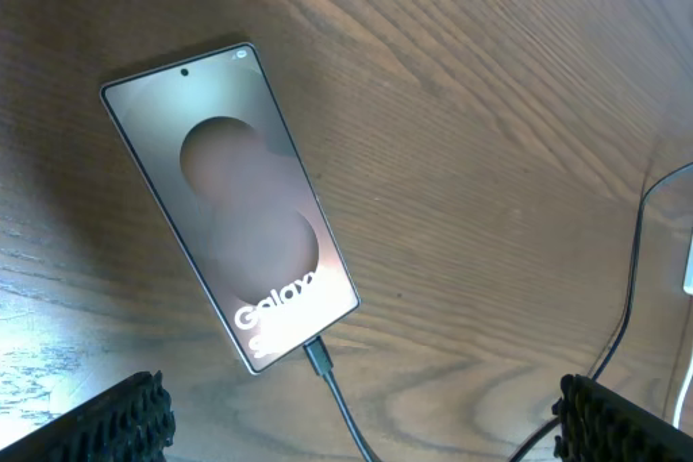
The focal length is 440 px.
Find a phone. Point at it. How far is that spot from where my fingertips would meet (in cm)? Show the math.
Where the fingertips would meet: at (368, 399), depth ≈ 9.5 cm
Phone: at (196, 115), depth ≈ 21.6 cm
Forward = object depth - fingertip depth = 21.6 - 9.5 = 12.1 cm
Right of the fingertips ≈ -8.6 cm
Down from the fingertips ≈ -9.7 cm
Total distance = √(forward² + right² + down²) = √(12.1² + (-8.6)² + (-9.7)²) = 17.7 cm
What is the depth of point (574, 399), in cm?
9.0
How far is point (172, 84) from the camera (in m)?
0.21
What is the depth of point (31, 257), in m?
0.19
